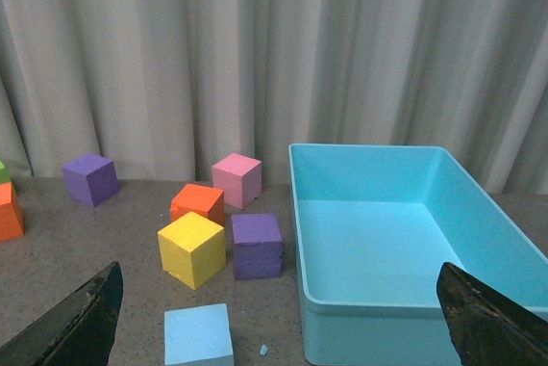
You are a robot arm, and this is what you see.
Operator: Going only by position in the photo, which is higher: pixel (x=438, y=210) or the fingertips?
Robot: pixel (x=438, y=210)
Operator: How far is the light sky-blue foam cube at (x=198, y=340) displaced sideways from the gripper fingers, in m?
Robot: 0.047 metres to the left
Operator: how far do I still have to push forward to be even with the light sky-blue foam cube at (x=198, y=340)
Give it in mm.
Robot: roughly 153 millimetres
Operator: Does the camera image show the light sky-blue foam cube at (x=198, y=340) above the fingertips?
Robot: no
